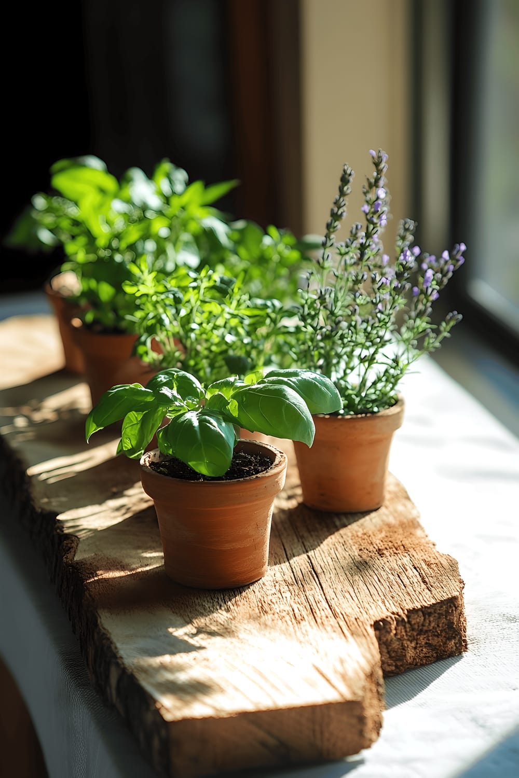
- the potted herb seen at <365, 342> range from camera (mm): 919
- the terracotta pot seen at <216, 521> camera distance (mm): 820
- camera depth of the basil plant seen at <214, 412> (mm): 809
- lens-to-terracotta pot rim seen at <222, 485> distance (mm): 804
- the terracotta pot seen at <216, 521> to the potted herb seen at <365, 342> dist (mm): 185
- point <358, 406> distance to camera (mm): 930
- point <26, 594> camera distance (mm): 967
